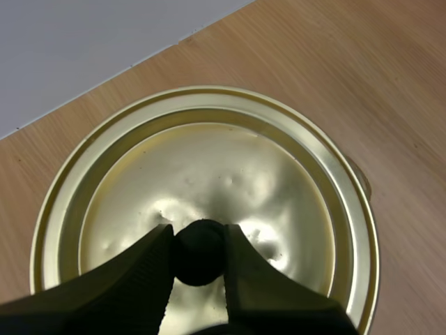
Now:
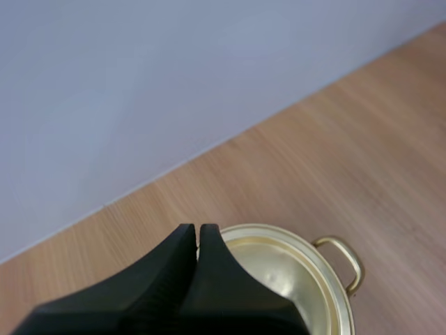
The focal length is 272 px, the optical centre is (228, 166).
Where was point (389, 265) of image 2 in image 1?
[386, 189]
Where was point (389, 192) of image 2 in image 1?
[389, 103]
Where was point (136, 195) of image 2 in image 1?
[61, 112]
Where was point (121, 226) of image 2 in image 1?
[43, 153]
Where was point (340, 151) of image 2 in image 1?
[331, 52]
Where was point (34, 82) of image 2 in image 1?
out of view
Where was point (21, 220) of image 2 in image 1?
out of view
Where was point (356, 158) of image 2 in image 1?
[351, 60]
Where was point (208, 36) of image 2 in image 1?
out of view
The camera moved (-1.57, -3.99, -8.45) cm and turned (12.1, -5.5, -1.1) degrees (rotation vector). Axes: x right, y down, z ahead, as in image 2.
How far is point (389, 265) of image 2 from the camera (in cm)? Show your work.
In image 1: (386, 189)
Lens distortion: small
Without the rotation = (386, 189) rotated by (-12.1, 5.5, 1.1) degrees = (430, 256)
Disparity in x = 430 - 389 = 41 px
Pixels from centre = 430 - 228 = 202 px
Depth = (focal length * move right - pixels from centre * move ahead) / disparity = (272 * (-1.57) - 202 * (-8.45)) / 41 = (-427.04 - (-1706.9)) / 41 = 1279.86 / 41 = 31.2 cm
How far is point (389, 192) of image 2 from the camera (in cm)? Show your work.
In image 1: (389, 103)
Lens distortion: small
Without the rotation = (389, 103) rotated by (-12.1, 5.5, 1.1) degrees = (422, 163)
Disparity in x = 422 - 389 = 33 px
Pixels from centre = 422 - 228 = 194 px
Depth = (focal length * move right - pixels from centre * move ahead) / disparity = (272 * (-1.57) - 194 * (-8.45)) / 33 = (-427.04 - (-1639.3)) / 33 = 1212.26 / 33 = 36.7 cm
